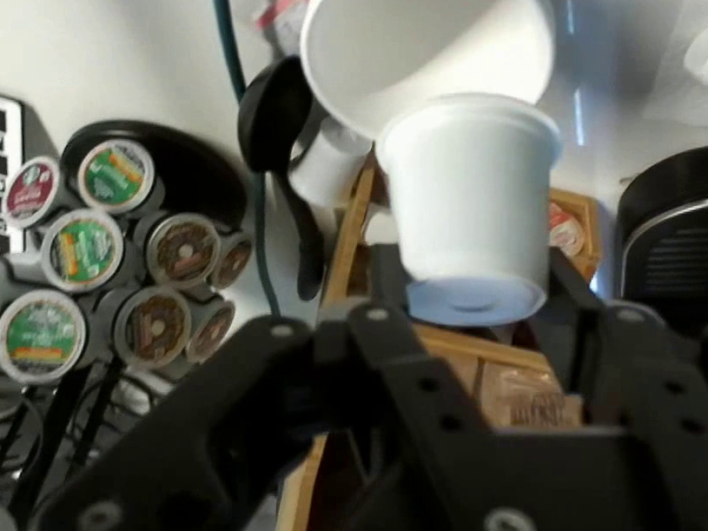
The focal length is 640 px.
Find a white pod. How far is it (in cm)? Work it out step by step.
Pixel: (473, 188)
Endpoints: (467, 95), (467, 326)
Size in pixels = 326 - 95 = 231 px
Real size: about 5.9 cm
Depth = focal length * real size / size in pixels = 640 * 5.9 / 231 = 16.3 cm
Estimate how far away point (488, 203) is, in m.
0.151
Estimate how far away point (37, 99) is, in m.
0.463
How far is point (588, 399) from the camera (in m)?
0.133
